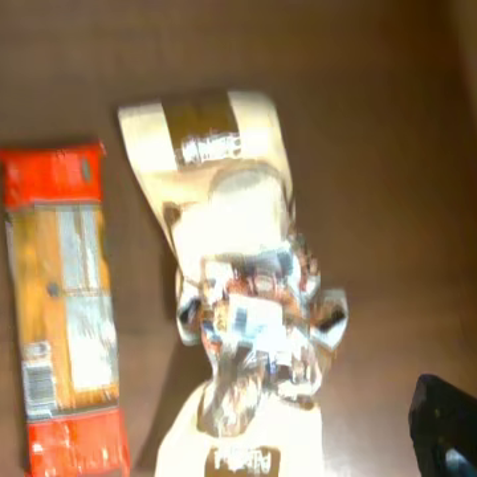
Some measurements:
What's the fingertip-to-target distance if the target is the orange-topped packet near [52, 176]?
1) 33.4 cm
2) 60.8 cm
Answer:
1
Estimate the left/right move needed to align the gripper with the barcode label near [37, 371].
1) 13.7 cm right
2) 13.7 cm left
Answer:
2
How far does the hand have to reach forward to get level with the barcode label near [37, 371]?
1) 10.6 cm
2) 20.6 cm
3) 2.8 cm
4) 5.5 cm
Answer:
2
